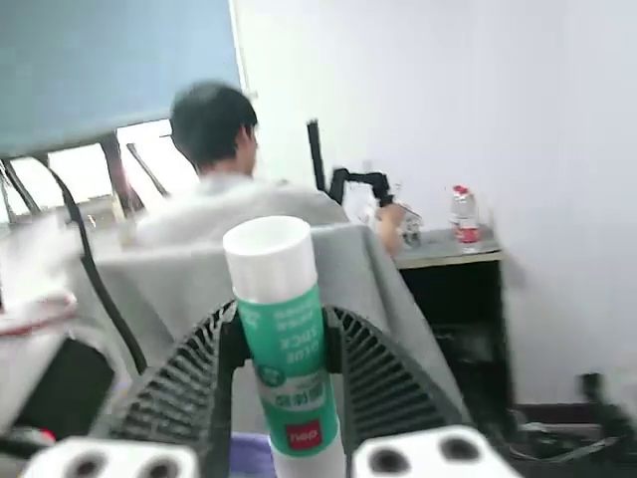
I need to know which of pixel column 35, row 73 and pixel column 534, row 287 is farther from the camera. Pixel column 35, row 73.
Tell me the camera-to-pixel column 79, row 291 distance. 0.65 meters.
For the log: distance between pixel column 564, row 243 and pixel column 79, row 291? 1.47 meters.
